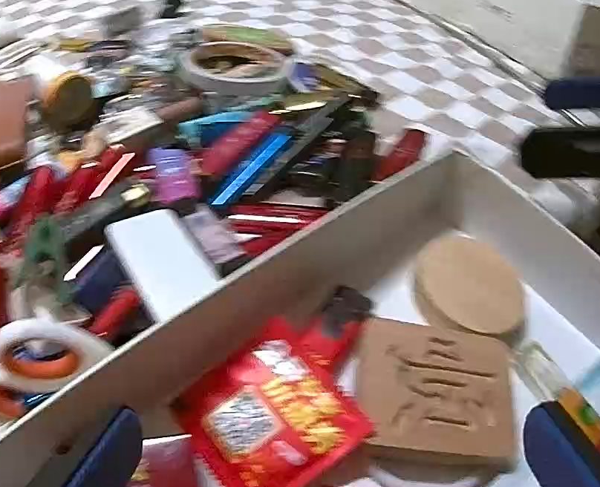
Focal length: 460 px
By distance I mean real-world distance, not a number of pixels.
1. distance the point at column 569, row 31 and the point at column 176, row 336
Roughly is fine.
About 53 cm.
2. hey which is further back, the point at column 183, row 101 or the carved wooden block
The point at column 183, row 101.
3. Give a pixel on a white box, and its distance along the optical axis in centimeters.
column 304, row 243, 20 cm
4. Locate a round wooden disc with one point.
column 471, row 288
